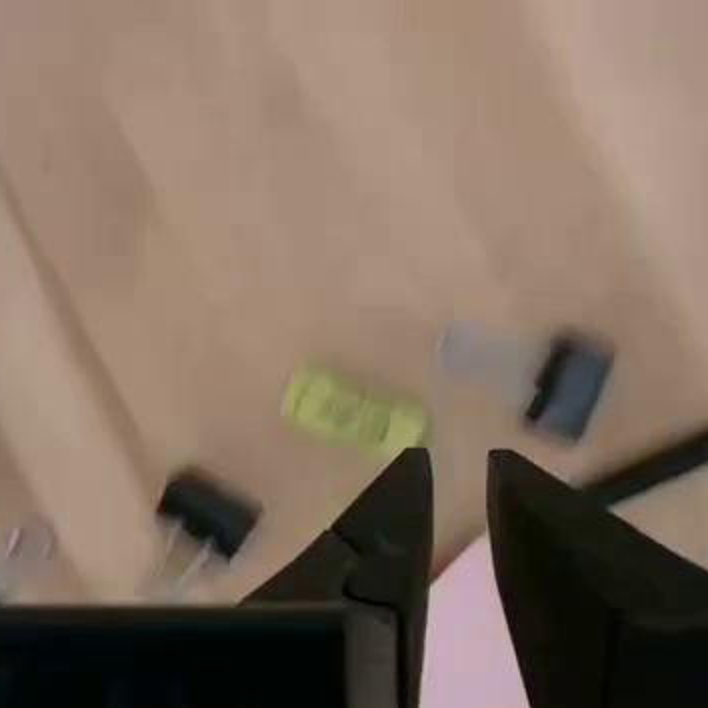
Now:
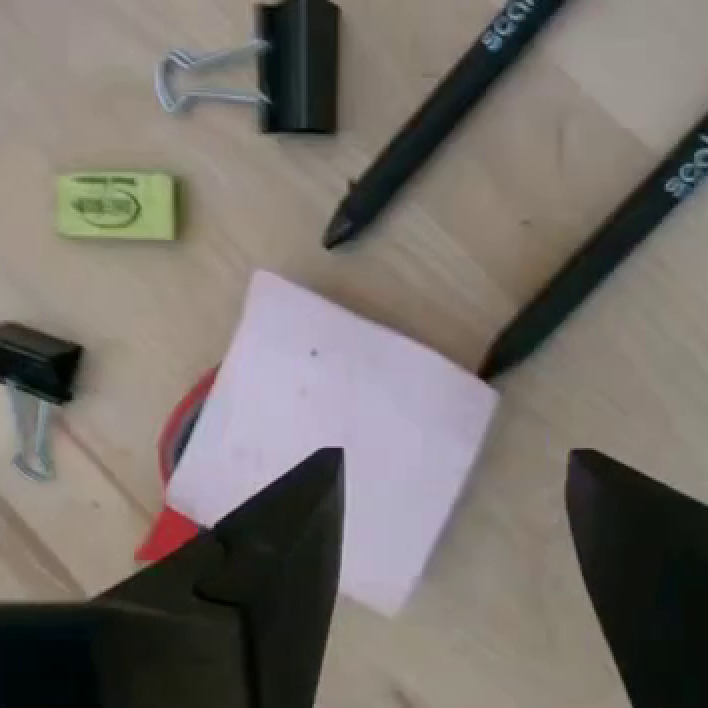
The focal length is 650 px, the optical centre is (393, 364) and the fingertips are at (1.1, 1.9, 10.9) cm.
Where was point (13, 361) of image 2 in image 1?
[191, 508]
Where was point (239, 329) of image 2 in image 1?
[458, 557]
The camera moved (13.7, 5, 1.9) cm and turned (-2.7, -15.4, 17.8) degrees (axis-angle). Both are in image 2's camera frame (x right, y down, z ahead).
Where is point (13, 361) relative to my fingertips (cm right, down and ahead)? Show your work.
Same point in image 1: (191, 508)
Lens distortion: small
With the camera's turn undone = (191, 508) rotated by (2.7, 15.4, -17.8) degrees = (416, 498)
Parallax in x = 416 - 13 = 403 px
Pixels from centre = 416 - 393 = 23 px
Depth = (focal length × move right - pixels from centre × move ahead) / parallax = (650 × 13.7 - 23 × 1.9) / 403 = (8905 - 43.7) / 403 = 8861.3 / 403 = 22.0 cm
Right of the camera = (x - centre x) × depth / focal length = (13 - 393) × 22.0 / 650 = -12.9 cm
Down from the camera = (y - centre y) × depth / focal length = (361 - 364) × 22.0 / 650 = -0.1 cm
From the fingertips = (right, down, depth) - fingertips = (-12.9, -0.1, 22.0) - (1.1, 1.9, 10.9) = (-14.0, -2.0, 11.1) cm
If I closed now, would that point be between the fingertips? no
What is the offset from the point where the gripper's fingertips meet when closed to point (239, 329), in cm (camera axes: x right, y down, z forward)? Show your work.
Same point in image 1: (458, 557)
Lens distortion: small
With the camera's turn undone = (458, 557) rotated by (2.7, 15.4, -17.8) degrees = (696, 479)
Parallax in x = 696 - 239 = 457 px
Pixels from centre = 696 - 393 = 303 px
Depth = (focal length × move right - pixels from centre × move ahead) / parallax = (650 × 13.7 - 303 × 1.9) / 457 = (8905 - 575.7) / 457 = 8329.3 / 457 = 18.2 cm
Right of the camera = (x - centre x) × depth / focal length = (239 - 393) × 18.2 / 650 = -4.3 cm
Down from the camera = (y - centre y) × depth / focal length = (329 - 364) × 18.2 / 650 = -1.0 cm
From the fingertips = (right, down, depth) - fingertips = (-4.3, -1.0, 18.2) - (1.1, 1.9, 10.9) = (-5.4, -2.9, 7.3) cm
If I closed now, would that point be between the fingertips? no
